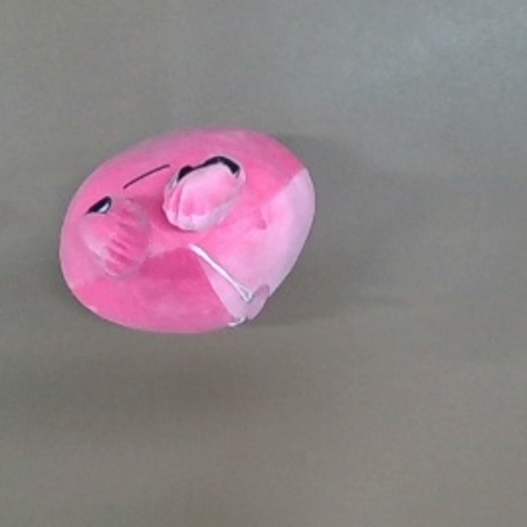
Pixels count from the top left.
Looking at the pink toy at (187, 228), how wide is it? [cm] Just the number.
17.1
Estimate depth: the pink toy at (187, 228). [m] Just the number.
0.462
